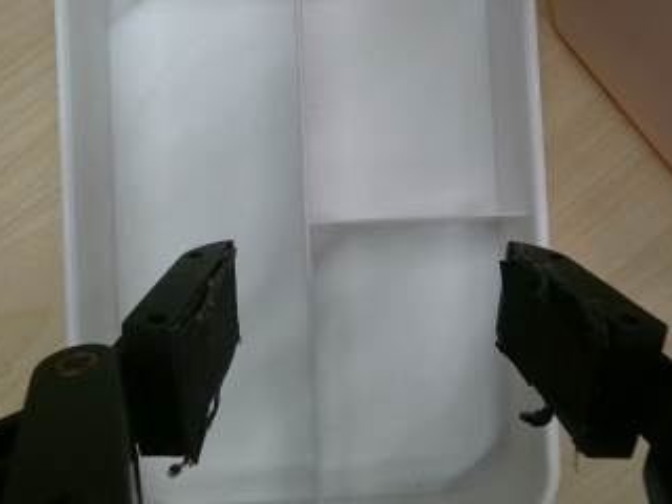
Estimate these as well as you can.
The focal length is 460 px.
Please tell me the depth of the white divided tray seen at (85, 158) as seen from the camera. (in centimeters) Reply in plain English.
Looking through the camera, the white divided tray seen at (85, 158) is about 16.9 cm away.

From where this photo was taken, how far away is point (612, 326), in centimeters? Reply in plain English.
In camera coordinates, point (612, 326) has a depth of 7.1 cm.

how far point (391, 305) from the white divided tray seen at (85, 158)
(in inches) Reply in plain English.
Going straight from point (391, 305) to the white divided tray seen at (85, 158) covers 5.1 in.

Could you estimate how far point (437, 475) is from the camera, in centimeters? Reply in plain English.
Point (437, 475) appears at a camera distance of 17.6 cm.

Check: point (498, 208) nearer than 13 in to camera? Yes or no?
yes

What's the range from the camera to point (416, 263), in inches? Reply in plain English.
Along the camera's viewing axis, point (416, 263) is 7.0 in out.

